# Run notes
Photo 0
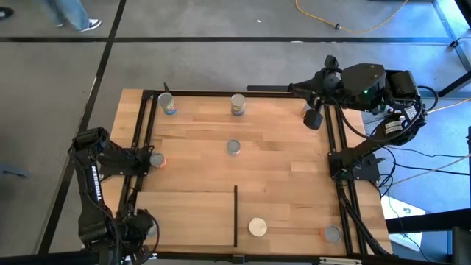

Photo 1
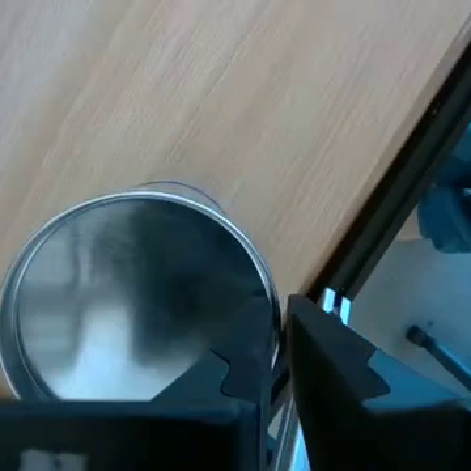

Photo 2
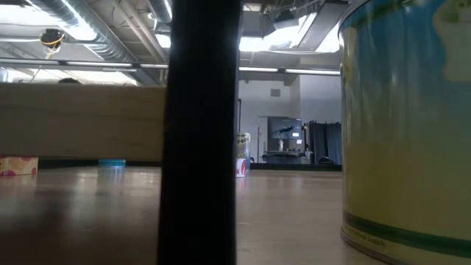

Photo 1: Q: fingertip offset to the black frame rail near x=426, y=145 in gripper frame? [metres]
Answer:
0.100 m right, 0.023 m up and 0.150 m forward
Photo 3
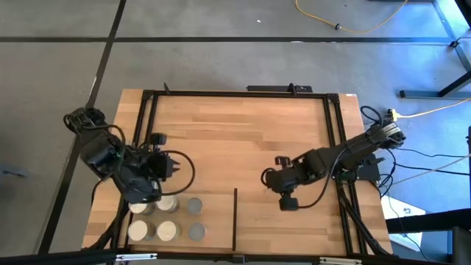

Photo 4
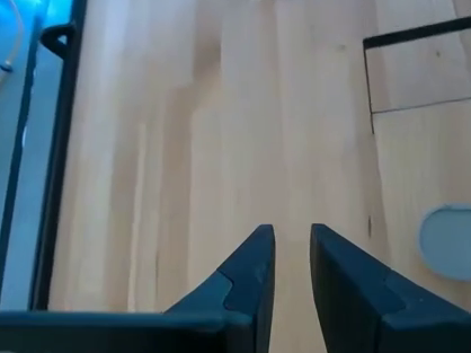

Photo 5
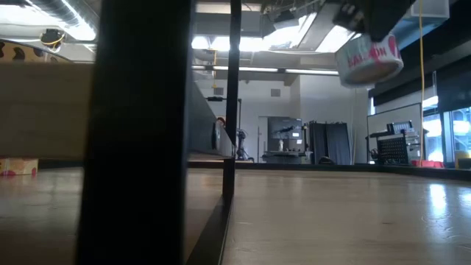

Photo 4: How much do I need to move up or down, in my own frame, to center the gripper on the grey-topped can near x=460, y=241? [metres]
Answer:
0.102 m down
